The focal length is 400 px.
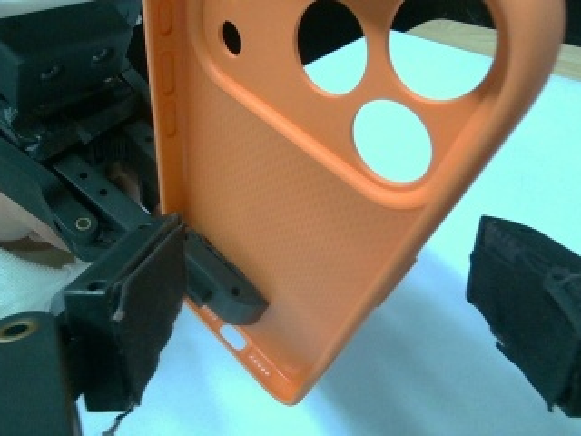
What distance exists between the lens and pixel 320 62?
52.2 cm

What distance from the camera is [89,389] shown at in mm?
68

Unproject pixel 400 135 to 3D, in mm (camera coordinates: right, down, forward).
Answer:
(103, -77, 370)

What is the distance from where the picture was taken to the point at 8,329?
0.063 meters

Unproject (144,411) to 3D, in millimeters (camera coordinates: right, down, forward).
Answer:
(-88, 116, 236)

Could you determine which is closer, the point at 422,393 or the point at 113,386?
the point at 113,386

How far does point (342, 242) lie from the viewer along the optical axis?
0.319 feet

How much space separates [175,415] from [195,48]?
20.9 cm

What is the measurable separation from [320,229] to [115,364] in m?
0.055

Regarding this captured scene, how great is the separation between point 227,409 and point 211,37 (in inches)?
7.88

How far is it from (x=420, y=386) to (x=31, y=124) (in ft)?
0.699

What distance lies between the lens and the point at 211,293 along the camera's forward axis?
0.451ft

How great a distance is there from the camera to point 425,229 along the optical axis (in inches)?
3.09

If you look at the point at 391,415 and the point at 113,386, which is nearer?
the point at 113,386

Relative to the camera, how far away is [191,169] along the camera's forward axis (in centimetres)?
12.6

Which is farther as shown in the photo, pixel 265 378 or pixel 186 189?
pixel 265 378

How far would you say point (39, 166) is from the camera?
0.442ft

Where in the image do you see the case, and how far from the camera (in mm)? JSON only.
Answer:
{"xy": [304, 202], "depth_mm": 99}
